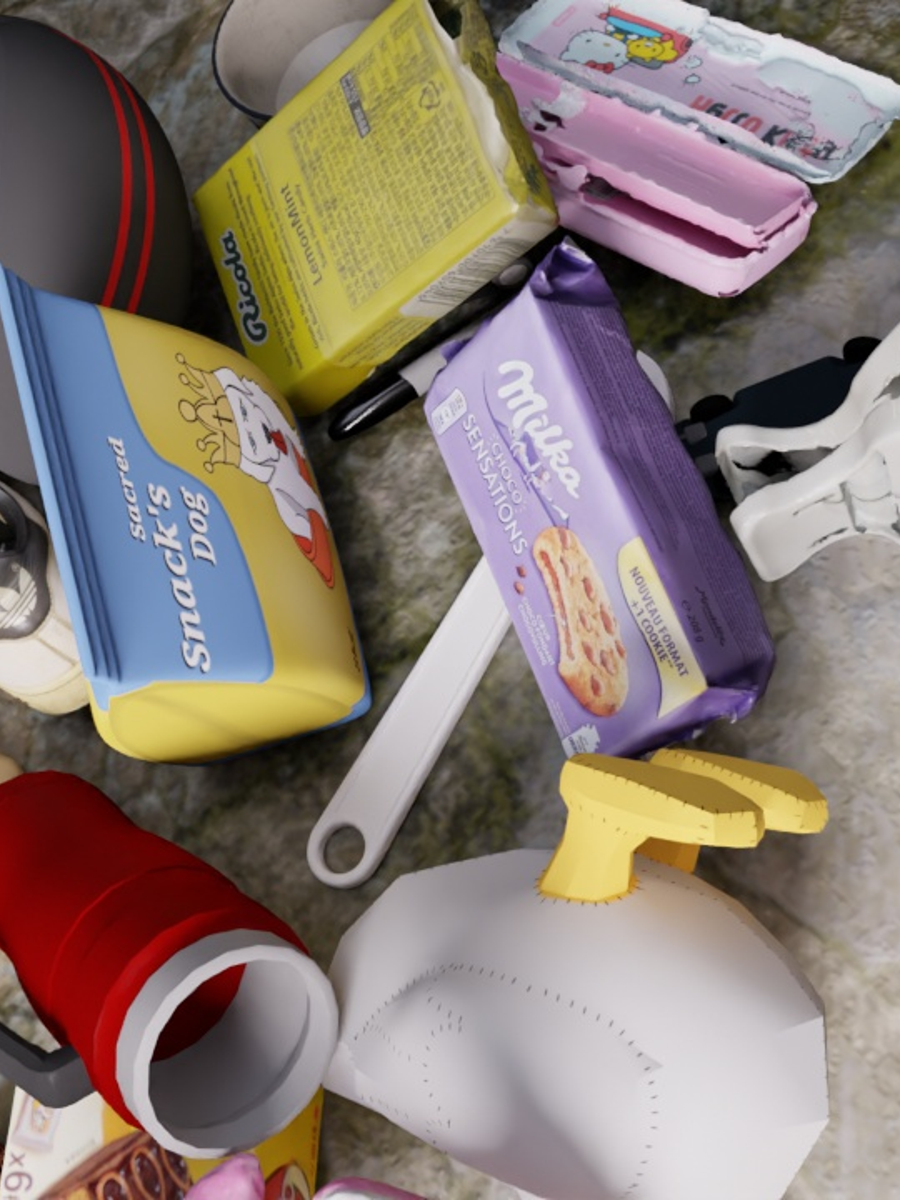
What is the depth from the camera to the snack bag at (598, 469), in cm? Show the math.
Edge pixels: (545, 254), (744, 714)
Real size parallel to the image plane ≈ 20.2 cm
Apparent size = √((744 − 545)² + (714 − 254)²) = 501 px
Focal length ≈ 1530 px
Distance from the camera = focal length × real size ÷ apparent size = 1530 × 20.2 ÷ 501 = 61.7 cm
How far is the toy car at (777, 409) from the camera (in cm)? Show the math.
Edge pixels: (708, 484), (876, 337)
Real size parallel to the image plane ≈ 9.5 cm
Apparent size = √((876 − 708)² + (484 − 337)²) = 223 px
Distance from the camera = focal length × real size ÷ apparent size = 1530 × 9.5 ÷ 223 = 65.2 cm
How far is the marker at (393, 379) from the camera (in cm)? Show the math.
Edge pixels: (328, 438), (520, 286)
Real size parallel to the image plane ≈ 11.7 cm
Apparent size = √((520 − 328)² + (438 − 286)²) = 245 px
Distance from the camera = focal length × real size ÷ apparent size = 1530 × 11.7 ÷ 245 = 73.1 cm
